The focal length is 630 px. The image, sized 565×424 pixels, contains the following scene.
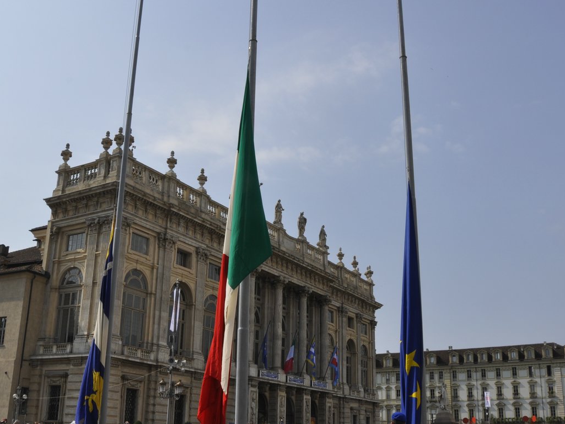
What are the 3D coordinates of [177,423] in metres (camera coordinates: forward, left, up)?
(36.16, 6.03, -12.14)

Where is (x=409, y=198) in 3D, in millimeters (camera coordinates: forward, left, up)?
(11825, -2380, 249)

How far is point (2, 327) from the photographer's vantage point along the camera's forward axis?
3421 centimetres

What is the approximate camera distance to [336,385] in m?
53.6

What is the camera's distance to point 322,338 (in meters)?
52.4

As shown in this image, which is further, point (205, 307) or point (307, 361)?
point (307, 361)

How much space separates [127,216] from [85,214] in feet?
8.12

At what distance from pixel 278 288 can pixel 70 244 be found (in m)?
16.5

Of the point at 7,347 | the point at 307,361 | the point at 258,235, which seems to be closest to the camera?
the point at 258,235

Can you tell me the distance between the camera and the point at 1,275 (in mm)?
34880

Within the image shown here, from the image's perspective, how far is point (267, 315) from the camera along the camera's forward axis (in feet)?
150

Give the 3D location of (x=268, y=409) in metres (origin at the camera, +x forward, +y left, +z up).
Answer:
(43.76, 1.00, -13.70)

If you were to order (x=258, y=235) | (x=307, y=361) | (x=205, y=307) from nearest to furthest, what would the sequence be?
(x=258, y=235) → (x=205, y=307) → (x=307, y=361)

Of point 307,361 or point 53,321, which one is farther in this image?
point 307,361

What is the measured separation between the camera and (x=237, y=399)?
29.3ft

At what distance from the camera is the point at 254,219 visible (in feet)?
32.5

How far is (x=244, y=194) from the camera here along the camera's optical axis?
9.96 metres

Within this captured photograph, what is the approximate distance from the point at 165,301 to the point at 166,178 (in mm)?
7340

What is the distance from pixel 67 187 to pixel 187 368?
1260 centimetres

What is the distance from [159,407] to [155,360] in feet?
8.25

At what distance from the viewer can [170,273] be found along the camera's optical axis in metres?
36.6

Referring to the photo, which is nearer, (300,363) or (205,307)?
(205,307)

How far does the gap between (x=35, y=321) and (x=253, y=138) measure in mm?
28074
